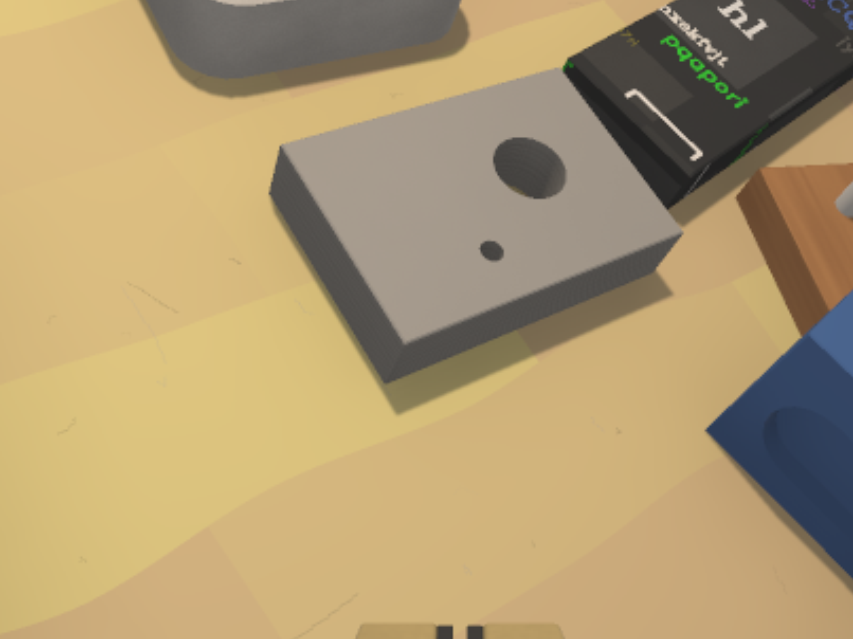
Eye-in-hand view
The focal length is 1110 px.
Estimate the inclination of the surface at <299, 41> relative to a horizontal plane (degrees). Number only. 90
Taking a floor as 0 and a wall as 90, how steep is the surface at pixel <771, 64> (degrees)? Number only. 0
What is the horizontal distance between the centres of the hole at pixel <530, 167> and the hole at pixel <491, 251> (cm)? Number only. 3
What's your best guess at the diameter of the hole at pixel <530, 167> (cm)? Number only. 2
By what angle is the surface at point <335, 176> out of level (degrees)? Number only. 0
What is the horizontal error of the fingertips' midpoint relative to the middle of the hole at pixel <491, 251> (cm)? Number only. 16
